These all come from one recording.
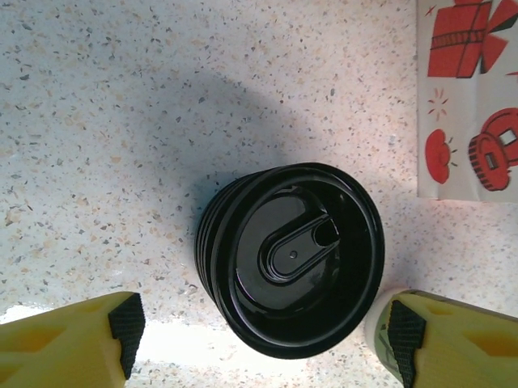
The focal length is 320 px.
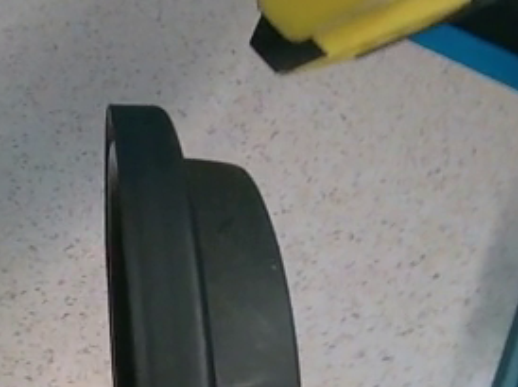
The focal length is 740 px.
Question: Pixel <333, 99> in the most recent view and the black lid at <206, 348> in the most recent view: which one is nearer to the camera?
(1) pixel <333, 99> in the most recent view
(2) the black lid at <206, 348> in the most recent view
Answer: 2

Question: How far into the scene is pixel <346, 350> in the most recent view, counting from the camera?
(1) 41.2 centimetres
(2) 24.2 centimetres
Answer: 1

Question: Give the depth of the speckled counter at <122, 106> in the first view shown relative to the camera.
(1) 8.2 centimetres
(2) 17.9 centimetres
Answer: 2

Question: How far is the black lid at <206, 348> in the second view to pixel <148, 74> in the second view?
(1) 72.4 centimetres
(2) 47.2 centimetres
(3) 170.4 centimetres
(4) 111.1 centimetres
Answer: 2

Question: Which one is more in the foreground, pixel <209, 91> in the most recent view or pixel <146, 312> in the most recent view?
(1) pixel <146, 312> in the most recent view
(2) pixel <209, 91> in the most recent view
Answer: 1

